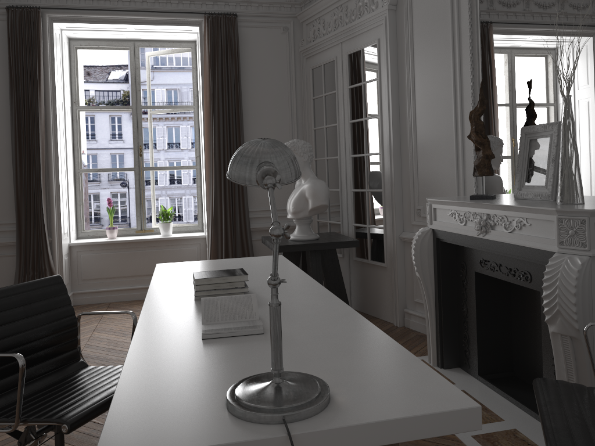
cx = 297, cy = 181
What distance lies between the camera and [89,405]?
5.86ft

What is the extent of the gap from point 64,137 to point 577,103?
496cm

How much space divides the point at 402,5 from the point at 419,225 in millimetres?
1855

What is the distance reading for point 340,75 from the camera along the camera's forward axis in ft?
16.8

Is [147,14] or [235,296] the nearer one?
[235,296]

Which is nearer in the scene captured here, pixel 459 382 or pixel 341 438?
pixel 341 438

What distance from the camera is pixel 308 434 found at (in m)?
1.16

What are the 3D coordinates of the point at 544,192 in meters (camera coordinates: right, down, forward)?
(1.36, 0.06, 2.83)

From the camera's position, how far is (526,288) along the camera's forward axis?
123 inches

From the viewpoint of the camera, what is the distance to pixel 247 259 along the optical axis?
11.9 ft

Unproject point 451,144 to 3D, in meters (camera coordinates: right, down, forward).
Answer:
(1.17, -0.28, 3.91)

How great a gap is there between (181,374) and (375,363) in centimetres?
58

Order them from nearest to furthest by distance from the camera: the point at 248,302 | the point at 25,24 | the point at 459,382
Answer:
the point at 248,302 → the point at 459,382 → the point at 25,24

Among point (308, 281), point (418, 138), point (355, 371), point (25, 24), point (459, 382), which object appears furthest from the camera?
point (25, 24)

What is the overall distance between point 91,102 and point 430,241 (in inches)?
274

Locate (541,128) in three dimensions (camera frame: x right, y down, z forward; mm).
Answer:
(1384, -299, 2916)

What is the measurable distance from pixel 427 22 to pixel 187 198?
19.6ft

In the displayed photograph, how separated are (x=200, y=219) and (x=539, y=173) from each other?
167 inches

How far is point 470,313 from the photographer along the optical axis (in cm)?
329

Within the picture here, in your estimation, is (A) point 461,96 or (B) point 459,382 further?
(A) point 461,96

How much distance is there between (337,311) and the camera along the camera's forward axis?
2171mm

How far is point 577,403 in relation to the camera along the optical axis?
168 cm

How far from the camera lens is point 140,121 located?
240 inches
